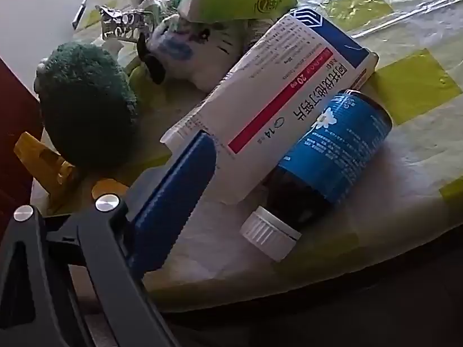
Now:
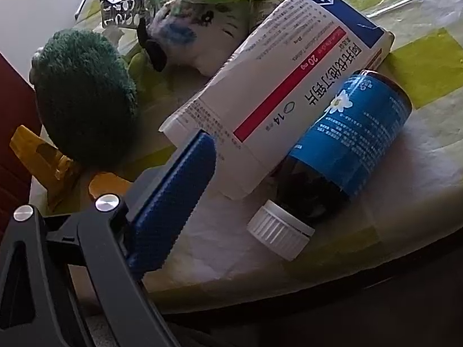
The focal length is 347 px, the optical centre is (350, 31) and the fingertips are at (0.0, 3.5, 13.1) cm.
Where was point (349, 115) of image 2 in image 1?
[333, 130]
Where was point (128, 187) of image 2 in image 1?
[128, 189]
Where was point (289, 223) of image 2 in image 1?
[278, 227]
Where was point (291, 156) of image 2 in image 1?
[280, 167]
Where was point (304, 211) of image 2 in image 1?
[292, 216]
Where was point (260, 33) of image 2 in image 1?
[253, 53]
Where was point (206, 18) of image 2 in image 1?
[203, 36]
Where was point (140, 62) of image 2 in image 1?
[140, 75]
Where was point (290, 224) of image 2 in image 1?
[279, 228]
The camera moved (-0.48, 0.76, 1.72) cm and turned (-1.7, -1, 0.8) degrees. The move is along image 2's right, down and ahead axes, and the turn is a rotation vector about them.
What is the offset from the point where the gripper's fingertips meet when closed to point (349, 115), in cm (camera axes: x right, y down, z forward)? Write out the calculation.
Match in image 1: (333, 130)
Lens distortion: small
With the camera's turn undone = (333, 130) rotated by (1.7, 1, -0.8) degrees = (340, 119)
Shift in x = 340 - 349 = -9 px, too small to triangulate
Estimated depth ≈ 17.4 cm
Right of the camera = (x - centre x) · depth / focal length = (349 - 350) · 17.4 / 347 = -0.1 cm
Down from the camera = (y - centre y) · depth / focal length = (115 - 31) · 17.4 / 347 = 4.2 cm
Offset = (right, down, depth) - fingertips = (-0.1, 4.2, 17.4) - (0.0, 3.5, 13.1) = (-0.1, 0.7, 4.3) cm
Would the fingertips close on that exact spot? no
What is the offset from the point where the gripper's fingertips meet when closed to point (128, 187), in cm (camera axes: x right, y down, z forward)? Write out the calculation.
Match in image 1: (128, 189)
Lens distortion: too large to triangulate
Estimated depth ≈ 17.4 cm
Right of the camera ≈ -14.5 cm
Down from the camera ≈ 10.2 cm
Offset = (right, down, depth) - fingertips = (-14.5, 10.2, 17.4) - (0.0, 3.5, 13.1) = (-14.5, 6.7, 4.3) cm
Would the fingertips close on that exact spot? no
